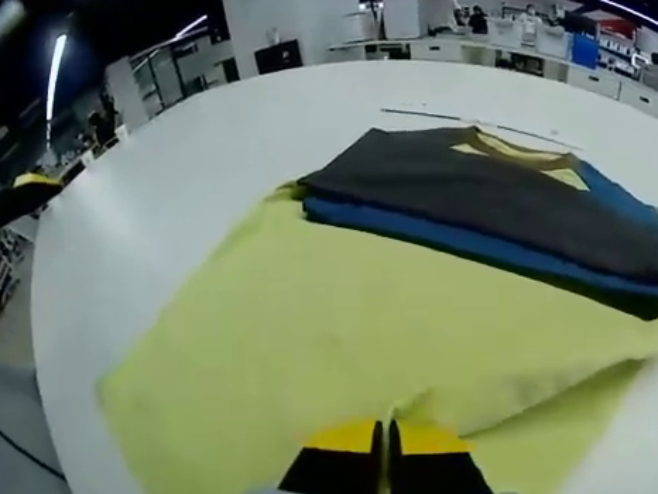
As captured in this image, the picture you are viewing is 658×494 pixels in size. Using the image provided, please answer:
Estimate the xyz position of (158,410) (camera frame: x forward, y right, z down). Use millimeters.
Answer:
(136, -106, 90)

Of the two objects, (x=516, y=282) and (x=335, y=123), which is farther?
(x=335, y=123)

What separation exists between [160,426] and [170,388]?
2.5 centimetres

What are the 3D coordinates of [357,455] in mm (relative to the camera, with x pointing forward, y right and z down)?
(73, 6, 62)

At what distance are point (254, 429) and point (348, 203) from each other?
0.560 feet

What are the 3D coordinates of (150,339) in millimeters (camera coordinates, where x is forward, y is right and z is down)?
(179, -132, 60)

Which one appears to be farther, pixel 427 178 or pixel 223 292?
pixel 427 178

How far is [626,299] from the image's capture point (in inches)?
4.38

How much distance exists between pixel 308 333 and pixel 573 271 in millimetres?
164

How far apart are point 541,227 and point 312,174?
0.648 ft

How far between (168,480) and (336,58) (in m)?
3.04

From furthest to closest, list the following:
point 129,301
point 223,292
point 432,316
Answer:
point 129,301 → point 223,292 → point 432,316

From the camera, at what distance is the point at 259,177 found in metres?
0.32

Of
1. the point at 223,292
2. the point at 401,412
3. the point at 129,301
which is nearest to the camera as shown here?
the point at 401,412

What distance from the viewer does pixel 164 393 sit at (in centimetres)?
14.5

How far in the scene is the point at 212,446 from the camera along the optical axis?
116 mm

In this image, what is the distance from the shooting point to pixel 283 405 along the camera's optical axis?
0.13 metres

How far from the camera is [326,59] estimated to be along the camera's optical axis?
2.41m

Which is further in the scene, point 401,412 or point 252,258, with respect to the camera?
point 252,258

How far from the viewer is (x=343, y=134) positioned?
0.36m

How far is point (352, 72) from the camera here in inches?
29.67

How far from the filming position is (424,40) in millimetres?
1748

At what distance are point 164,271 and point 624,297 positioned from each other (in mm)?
347
